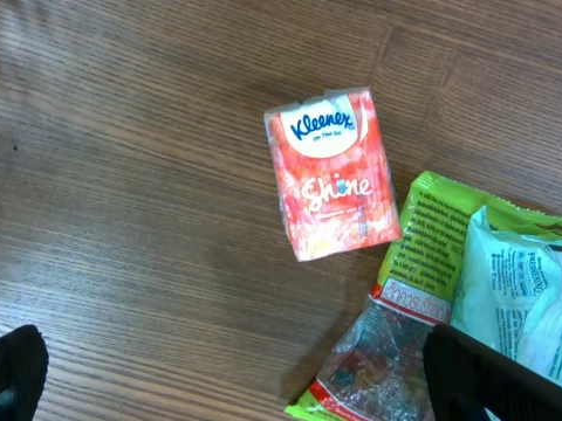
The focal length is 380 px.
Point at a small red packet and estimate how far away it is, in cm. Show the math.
Position in the image: (336, 197)
Edges: (313, 99), (349, 249)
Size in pixels = √((349 − 313)² + (249 − 99)²) = 154 px
Real size ≈ 7.4 cm
Distance from the camera = focal length × real size ÷ size in pixels = 380 × 7.4 ÷ 154 = 18.3 cm
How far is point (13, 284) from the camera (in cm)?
22.0
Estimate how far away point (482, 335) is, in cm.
19.1
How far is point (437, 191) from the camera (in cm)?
20.1
